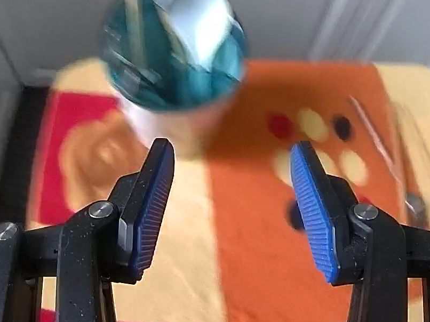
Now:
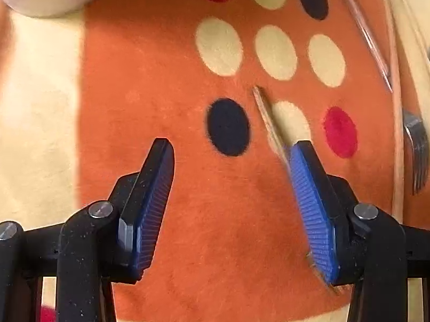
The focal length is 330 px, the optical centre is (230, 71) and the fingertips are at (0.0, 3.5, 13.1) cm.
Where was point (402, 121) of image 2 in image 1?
[405, 198]
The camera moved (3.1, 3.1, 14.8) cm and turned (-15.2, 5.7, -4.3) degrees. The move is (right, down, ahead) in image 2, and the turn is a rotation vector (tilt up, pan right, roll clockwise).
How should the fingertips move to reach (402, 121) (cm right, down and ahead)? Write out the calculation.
In image 1: (405, 198)
Lens distortion: too large to triangulate
Estimated depth ~ 22.3 cm
Right of the camera ~ 13.0 cm
Down from the camera ~ 3.8 cm
Offset = (right, down, depth) - fingertips = (13.0, 3.8, 22.3) - (0.0, 3.5, 13.1) = (13.0, 0.3, 9.2) cm
Is that point where the fingertips would close? no
